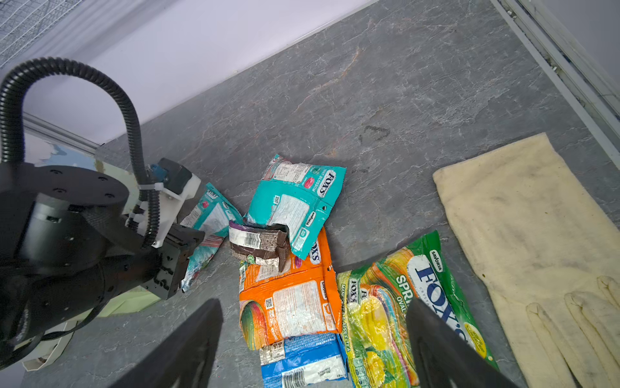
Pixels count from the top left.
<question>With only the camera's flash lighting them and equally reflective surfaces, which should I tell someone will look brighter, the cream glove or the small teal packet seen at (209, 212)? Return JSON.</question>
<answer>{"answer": "the cream glove"}</answer>
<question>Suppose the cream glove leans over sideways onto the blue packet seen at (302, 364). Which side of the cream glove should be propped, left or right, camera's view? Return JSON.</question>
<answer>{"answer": "left"}</answer>
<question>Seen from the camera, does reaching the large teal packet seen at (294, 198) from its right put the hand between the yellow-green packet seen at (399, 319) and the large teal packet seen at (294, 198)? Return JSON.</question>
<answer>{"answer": "yes"}</answer>
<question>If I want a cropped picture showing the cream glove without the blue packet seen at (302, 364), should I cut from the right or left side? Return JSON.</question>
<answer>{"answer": "left"}</answer>
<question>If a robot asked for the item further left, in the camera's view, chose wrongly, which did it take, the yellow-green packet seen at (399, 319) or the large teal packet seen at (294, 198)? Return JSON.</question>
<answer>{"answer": "the yellow-green packet"}</answer>
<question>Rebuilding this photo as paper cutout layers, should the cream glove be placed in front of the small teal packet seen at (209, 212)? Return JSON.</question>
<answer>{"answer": "yes"}</answer>
